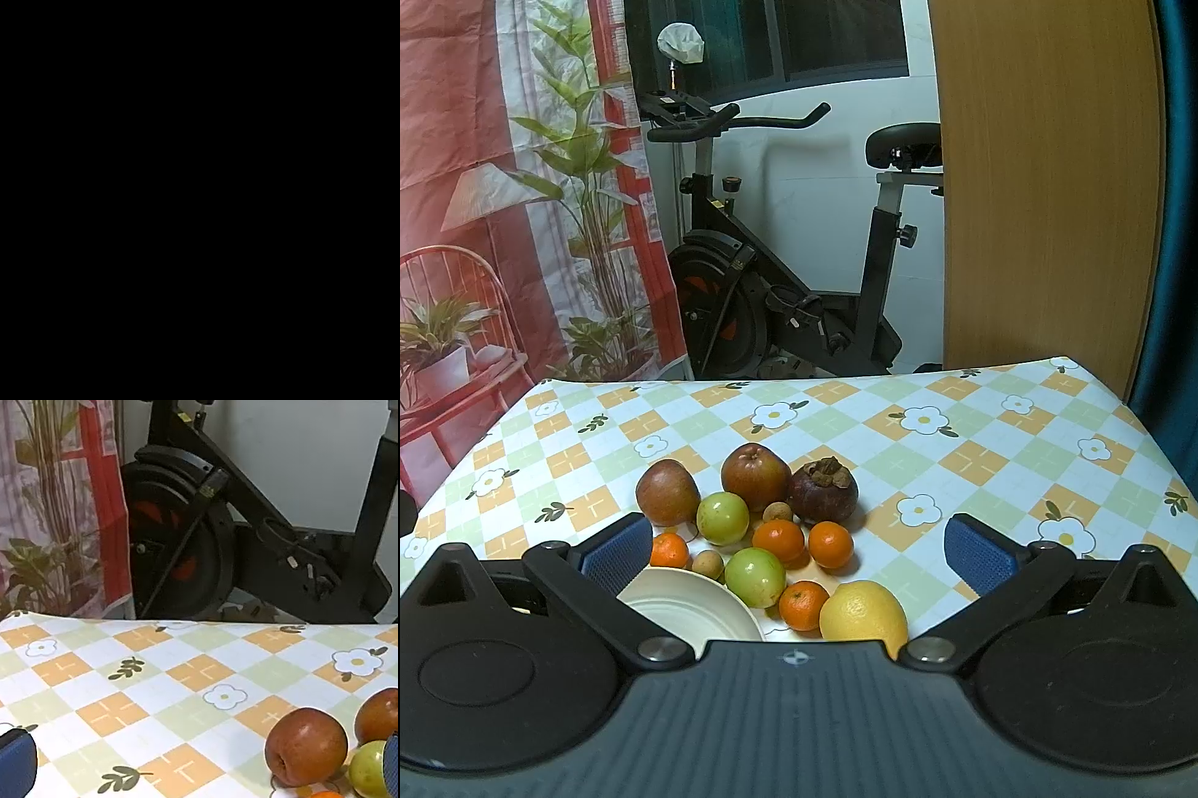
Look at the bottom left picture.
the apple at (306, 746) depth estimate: 38.9 centimeters
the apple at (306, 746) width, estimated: 6.4 centimeters
